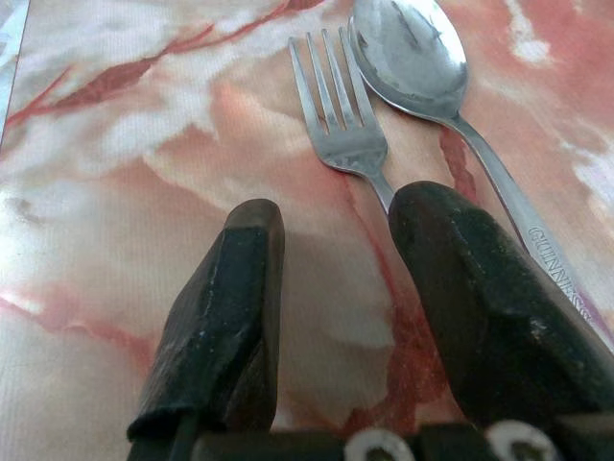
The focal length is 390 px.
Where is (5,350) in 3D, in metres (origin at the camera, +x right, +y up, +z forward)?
(-0.075, -0.030, 0.096)

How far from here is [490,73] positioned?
147mm

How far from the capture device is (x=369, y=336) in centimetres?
9.5

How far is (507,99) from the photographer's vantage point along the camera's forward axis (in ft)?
0.459

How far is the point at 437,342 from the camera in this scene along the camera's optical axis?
89mm

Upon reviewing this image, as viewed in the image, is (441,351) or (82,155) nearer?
(441,351)

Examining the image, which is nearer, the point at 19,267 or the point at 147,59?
the point at 19,267

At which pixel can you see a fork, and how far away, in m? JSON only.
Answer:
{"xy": [334, 123], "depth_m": 0.128}

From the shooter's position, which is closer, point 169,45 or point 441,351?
point 441,351

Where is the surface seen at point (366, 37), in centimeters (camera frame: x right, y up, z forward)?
(2.0, 6.4, 12.8)

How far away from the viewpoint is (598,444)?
5.2 centimetres

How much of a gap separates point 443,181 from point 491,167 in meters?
0.015

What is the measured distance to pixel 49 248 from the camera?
10.8 cm

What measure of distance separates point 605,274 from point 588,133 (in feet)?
0.180

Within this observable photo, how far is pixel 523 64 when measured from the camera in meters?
0.150

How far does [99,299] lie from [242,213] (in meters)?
0.045

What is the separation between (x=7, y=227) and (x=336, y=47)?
123 millimetres

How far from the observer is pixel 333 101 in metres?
0.132
